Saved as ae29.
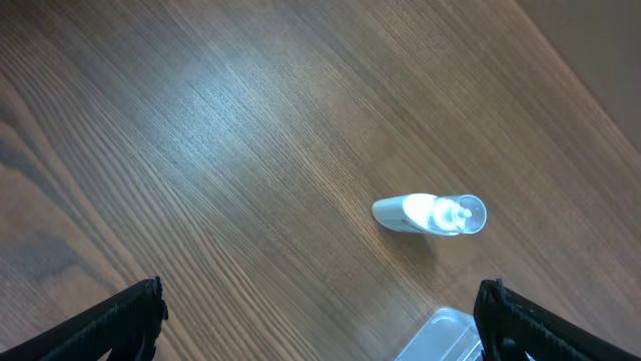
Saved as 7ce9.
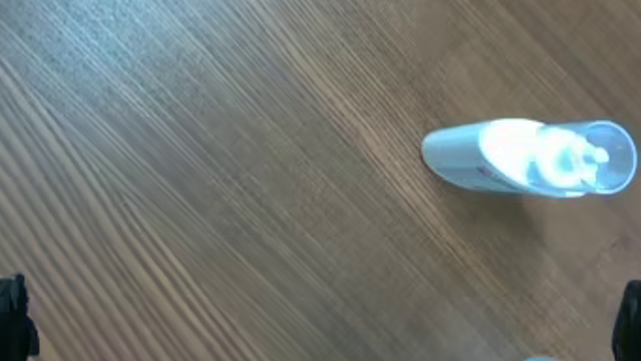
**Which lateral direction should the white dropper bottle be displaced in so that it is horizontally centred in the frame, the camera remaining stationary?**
left

